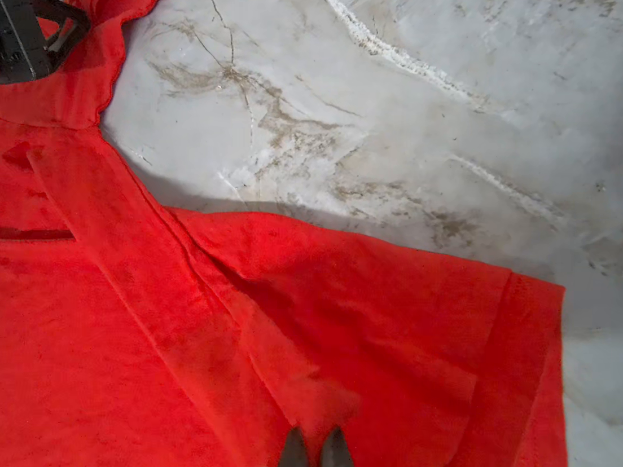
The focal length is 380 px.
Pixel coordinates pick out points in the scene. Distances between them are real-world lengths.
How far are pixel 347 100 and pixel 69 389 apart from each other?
266 mm

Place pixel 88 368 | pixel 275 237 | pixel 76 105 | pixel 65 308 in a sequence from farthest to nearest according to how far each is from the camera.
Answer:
pixel 76 105 > pixel 65 308 > pixel 88 368 > pixel 275 237

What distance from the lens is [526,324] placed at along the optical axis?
18.6cm

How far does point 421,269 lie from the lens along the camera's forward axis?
206 mm

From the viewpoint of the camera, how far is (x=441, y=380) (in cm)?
18.8

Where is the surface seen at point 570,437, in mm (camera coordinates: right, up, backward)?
(118, -87, -173)

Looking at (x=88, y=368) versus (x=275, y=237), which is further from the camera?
(x=88, y=368)

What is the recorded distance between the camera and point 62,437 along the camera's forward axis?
25.7cm

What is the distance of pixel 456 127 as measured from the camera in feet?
0.738

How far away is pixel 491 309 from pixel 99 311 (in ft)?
0.844

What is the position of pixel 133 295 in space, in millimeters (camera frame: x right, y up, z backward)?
(-121, -40, -260)

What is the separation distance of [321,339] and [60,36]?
0.335 metres

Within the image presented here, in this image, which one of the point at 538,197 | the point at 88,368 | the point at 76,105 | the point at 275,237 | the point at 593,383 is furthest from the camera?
the point at 76,105

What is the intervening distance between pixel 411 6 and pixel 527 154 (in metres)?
0.124

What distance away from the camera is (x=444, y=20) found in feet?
0.801

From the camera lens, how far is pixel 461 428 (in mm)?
179

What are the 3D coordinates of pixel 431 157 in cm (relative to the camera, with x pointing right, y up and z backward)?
(7.1, 4.3, -22.5)

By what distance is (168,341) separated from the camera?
0.795ft

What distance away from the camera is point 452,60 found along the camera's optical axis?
0.236m

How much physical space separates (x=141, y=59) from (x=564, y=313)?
354mm

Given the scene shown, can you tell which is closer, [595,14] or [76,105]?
[595,14]

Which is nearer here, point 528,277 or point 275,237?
point 528,277

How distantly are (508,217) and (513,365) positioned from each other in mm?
71
